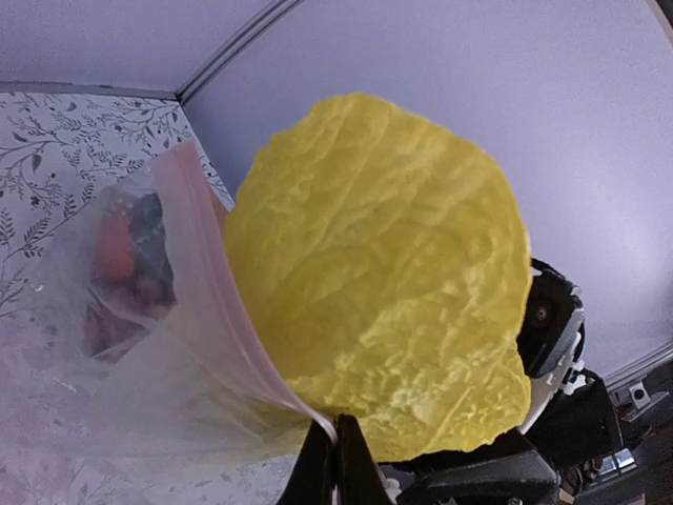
[INFO] sensor-to-pixel 376,425 distance (cm): 9.1
[INFO] sensor-to-pixel 461,104 distance (cm): 57.6
[INFO] pixel 607,239 distance from lens (cm): 54.2
[INFO] true distance pixel 461,104 to pixel 607,239 (cm): 37.7
[INFO] camera-nearest of pixel 36,355 and pixel 549,168: pixel 36,355
